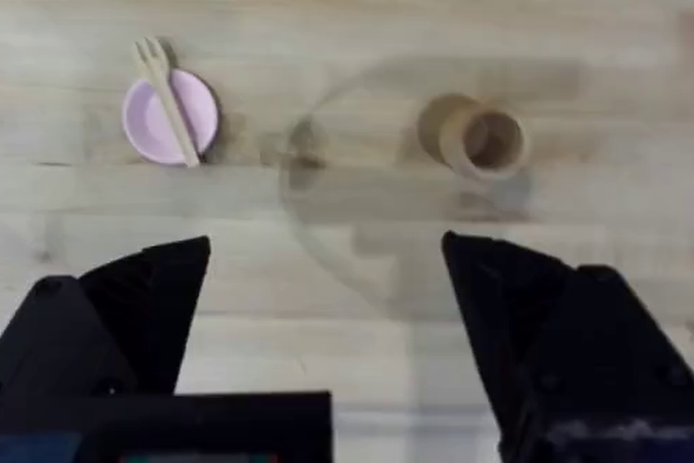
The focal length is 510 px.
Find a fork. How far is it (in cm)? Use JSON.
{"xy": [153, 61], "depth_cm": 42.4}
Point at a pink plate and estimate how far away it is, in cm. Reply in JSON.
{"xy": [146, 124], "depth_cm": 43.4}
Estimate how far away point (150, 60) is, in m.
0.425
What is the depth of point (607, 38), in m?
0.417
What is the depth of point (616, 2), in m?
0.414
